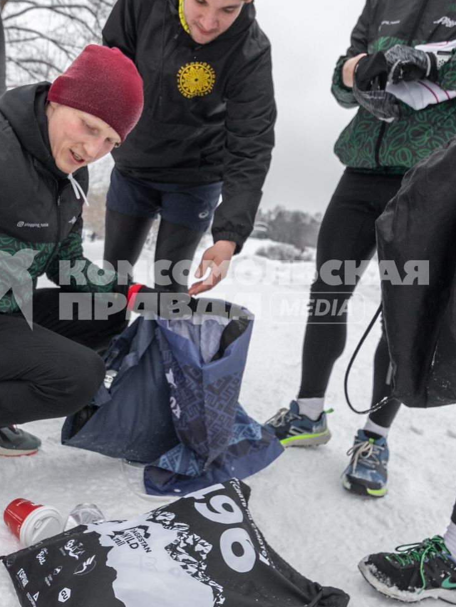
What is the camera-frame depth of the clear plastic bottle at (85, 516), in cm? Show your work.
Edge pixels: (65, 526), (104, 517)
Real size across the view ≈ 11.1 cm
Size in pixels = √((104 − 65)² + (526 − 517)²) = 40 px
Focal length ≈ 560 px
Distance = focal length × real size ÷ size in pixels = 560 × 11.1 ÷ 40 = 155.4 cm
